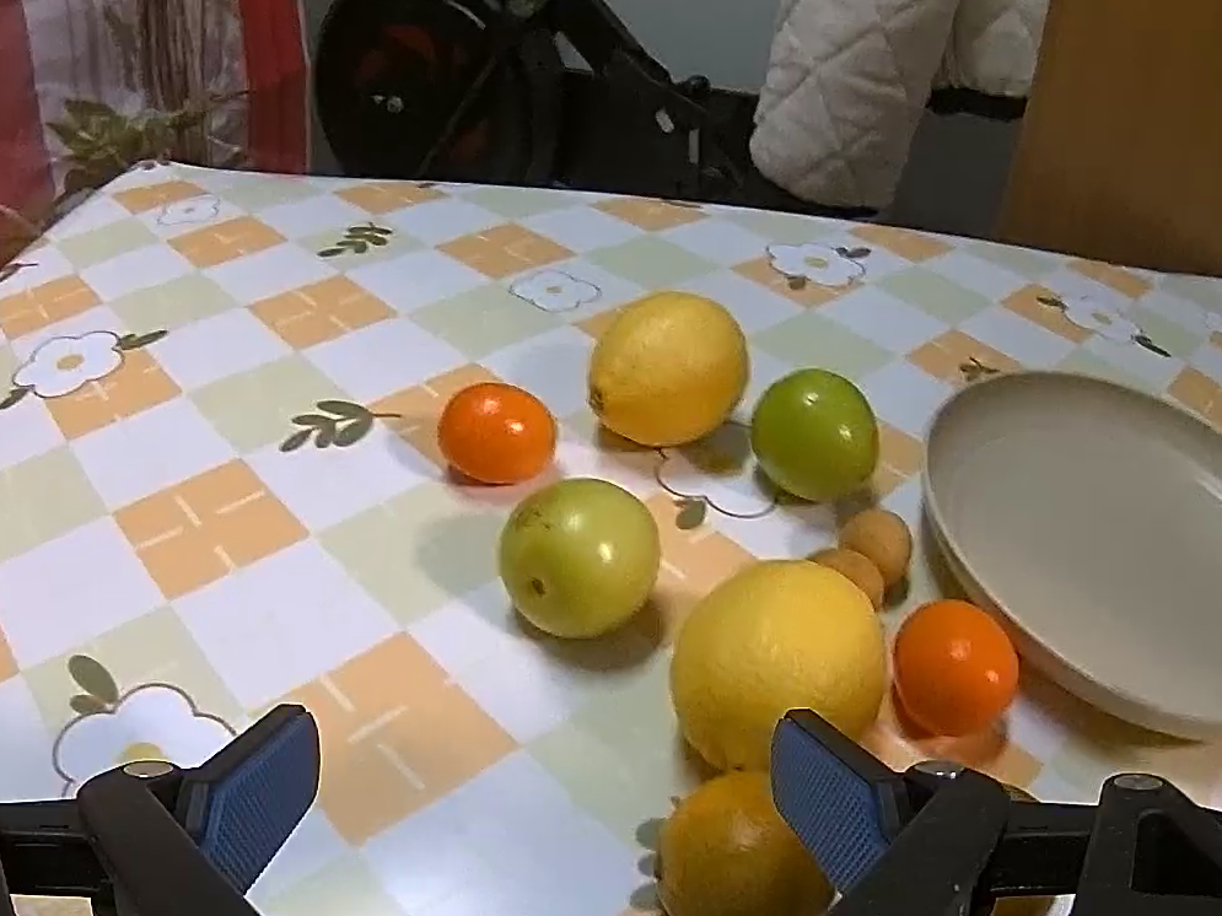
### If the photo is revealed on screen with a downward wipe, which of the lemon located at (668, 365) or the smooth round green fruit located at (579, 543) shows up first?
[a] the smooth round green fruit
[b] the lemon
b

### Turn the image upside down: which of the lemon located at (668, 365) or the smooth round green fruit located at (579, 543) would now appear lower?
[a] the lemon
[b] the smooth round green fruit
a

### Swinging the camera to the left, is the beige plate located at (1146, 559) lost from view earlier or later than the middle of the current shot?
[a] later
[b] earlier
b

